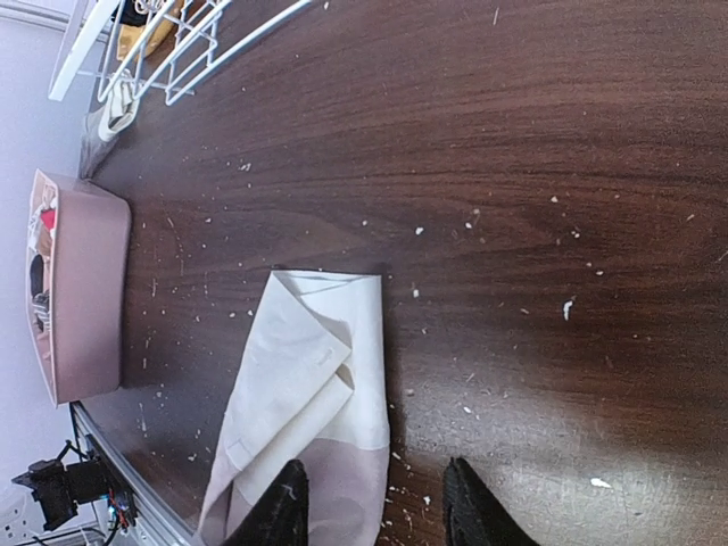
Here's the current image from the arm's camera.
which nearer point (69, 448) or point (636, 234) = point (636, 234)
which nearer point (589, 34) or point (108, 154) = point (589, 34)
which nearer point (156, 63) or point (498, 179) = point (498, 179)
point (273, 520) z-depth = 0.064 meters
